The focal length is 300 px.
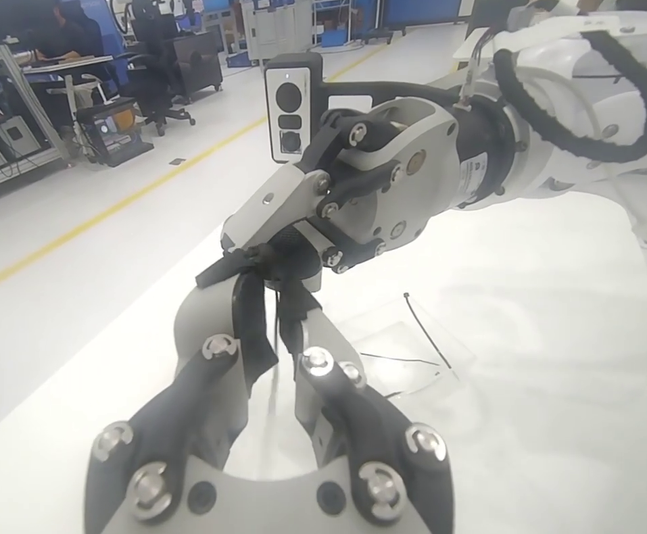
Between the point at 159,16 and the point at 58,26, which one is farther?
the point at 159,16

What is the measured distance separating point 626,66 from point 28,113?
11.094 feet

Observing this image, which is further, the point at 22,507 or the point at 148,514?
the point at 22,507

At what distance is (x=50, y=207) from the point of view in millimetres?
1897

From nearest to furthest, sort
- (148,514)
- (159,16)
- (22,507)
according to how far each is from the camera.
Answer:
1. (148,514)
2. (22,507)
3. (159,16)

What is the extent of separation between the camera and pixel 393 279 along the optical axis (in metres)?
0.434

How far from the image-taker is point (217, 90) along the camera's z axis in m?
4.045

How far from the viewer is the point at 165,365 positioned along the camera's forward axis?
1.065 feet

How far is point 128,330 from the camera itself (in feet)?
1.182

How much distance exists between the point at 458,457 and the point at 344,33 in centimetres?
604.4

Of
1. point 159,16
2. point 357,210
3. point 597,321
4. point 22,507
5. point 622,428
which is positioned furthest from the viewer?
point 159,16

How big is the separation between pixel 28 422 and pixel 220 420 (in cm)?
36.7

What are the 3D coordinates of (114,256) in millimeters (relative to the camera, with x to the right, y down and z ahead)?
(-1145, -56, 1476)

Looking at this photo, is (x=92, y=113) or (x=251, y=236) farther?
(x=92, y=113)

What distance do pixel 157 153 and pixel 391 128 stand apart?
301.9 cm

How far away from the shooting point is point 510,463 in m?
0.267

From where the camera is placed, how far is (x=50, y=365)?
0.975 meters

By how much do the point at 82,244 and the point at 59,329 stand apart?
0.679 meters

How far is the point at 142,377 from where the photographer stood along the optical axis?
1.021ft

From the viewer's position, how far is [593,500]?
0.250m

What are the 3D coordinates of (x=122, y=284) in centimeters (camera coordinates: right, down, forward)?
(-97.4, 8.8, 130.5)

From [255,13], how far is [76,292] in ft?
15.875

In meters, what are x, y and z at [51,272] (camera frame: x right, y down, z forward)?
(-1.457, 0.027, 1.386)
